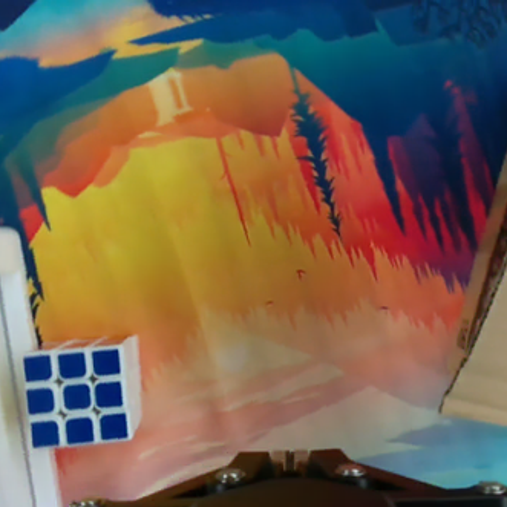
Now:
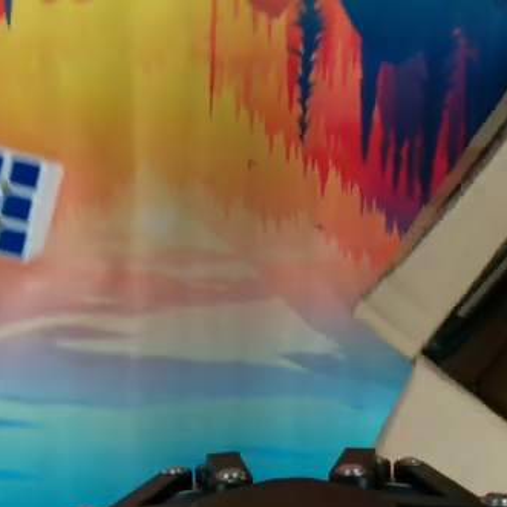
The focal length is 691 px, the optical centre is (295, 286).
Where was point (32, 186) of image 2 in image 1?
[116, 367]
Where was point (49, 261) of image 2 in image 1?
[151, 427]
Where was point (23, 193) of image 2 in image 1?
[110, 377]
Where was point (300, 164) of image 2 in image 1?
[345, 256]
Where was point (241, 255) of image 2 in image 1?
[319, 358]
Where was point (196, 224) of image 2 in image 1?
[269, 345]
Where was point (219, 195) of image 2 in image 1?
[281, 311]
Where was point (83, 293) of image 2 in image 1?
[189, 443]
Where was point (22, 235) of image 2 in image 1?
[121, 414]
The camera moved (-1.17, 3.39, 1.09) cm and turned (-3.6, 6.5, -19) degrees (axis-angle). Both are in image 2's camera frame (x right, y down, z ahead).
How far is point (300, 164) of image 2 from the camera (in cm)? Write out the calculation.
Match in image 1: (345, 256)
Lens distortion: small
Corrected for the turn = (345, 256) rotated by (3.6, -6.5, 19) degrees = (282, 218)
Parallax in y = 218 - 164 = 54 px
Pixels from centre = 218 - 286 = -68 px
Depth = (focal length * move down - pixels from centre * move ahead) / parallax = (691 * 3.39 - (-68) * 1.09) / 54 = (2342.49 - (-74.12)) / 54 = 2416.61 / 54 = 44.8 cm
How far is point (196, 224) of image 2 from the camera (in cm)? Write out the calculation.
Match in image 1: (269, 345)
Lens distortion: small
Corrected for the turn = (269, 345) rotated by (3.6, -6.5, 19) degrees = (181, 278)
Parallax in y = 278 - 224 = 54 px
Pixels from centre = 278 - 286 = -8 px
Depth = (focal length * move down - pixels from centre * move ahead) / parallax = (691 * 3.39 - (-8) * 1.09) / 54 = (2342.49 - (-8.72)) / 54 = 2351.21 / 54 = 43.5 cm
